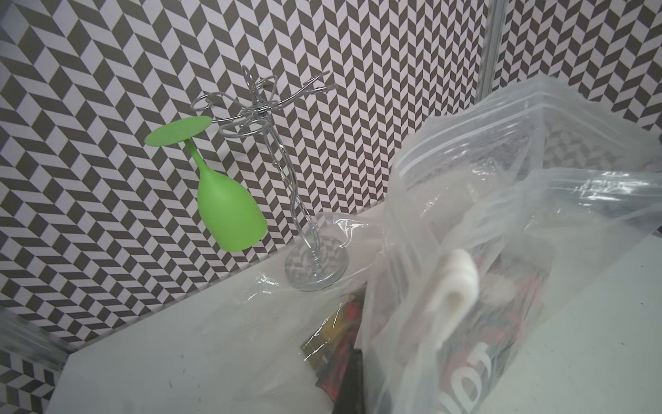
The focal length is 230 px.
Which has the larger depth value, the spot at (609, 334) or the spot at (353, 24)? spot at (353, 24)
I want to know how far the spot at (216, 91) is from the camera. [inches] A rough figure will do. 15
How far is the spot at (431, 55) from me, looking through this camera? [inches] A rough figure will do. 22
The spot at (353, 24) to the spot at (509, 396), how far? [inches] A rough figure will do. 24
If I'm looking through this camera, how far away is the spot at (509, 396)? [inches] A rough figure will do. 12
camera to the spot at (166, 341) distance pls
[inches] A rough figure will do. 18
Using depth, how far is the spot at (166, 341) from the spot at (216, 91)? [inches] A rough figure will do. 18
